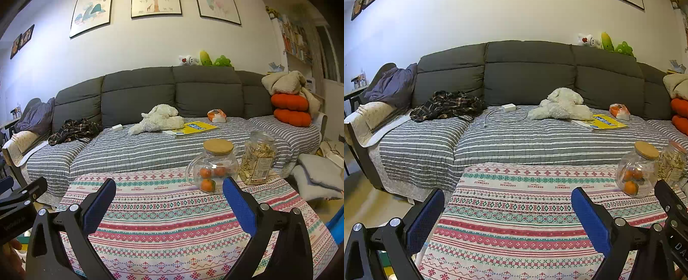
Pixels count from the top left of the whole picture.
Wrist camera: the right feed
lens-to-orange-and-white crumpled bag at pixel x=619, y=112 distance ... 73 centimetres
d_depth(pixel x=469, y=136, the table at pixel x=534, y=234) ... 29 centimetres
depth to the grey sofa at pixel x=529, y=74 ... 89 centimetres
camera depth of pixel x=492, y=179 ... 41 centimetres
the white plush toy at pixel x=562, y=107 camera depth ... 63 centimetres
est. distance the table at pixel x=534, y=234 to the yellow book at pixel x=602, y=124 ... 55 centimetres
